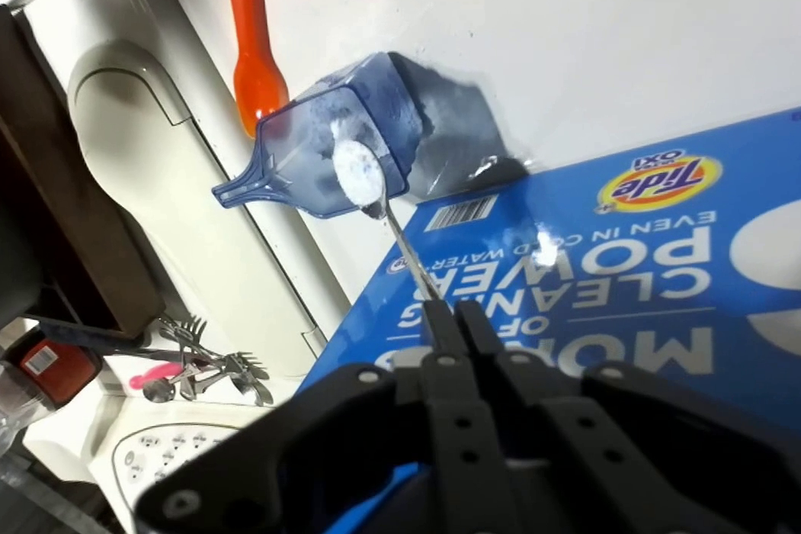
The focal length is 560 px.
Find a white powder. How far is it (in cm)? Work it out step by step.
Pixel: (359, 171)
Edge pixels: (333, 122), (373, 201)
Size in pixels = √((373 − 333)² + (201 − 122)²) = 89 px
Real size ≈ 4.4 cm
Distance = focal length × real size / size in pixels = 560 × 4.4 / 89 = 27.7 cm
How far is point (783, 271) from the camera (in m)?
0.172
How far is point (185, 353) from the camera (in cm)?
62.1
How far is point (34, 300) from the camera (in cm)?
53.1
